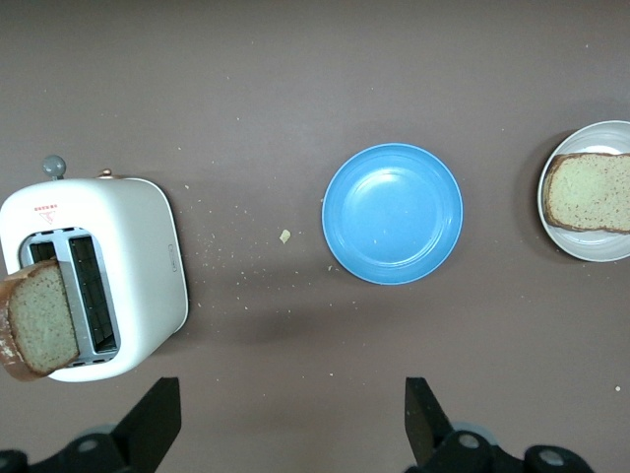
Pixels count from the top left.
end-effector offset to the toaster seen at x=105, y=226 (mm) = 212 left, then 57 up, then 236 forward
Wrist image vertical direction from the tool axis for the plate seen at x=392, y=211 = up
L/R of the top bread slice seen at x=37, y=339 w.r.t. gripper = left
L/R of the plate seen at x=392, y=211 w.r.t. gripper = right
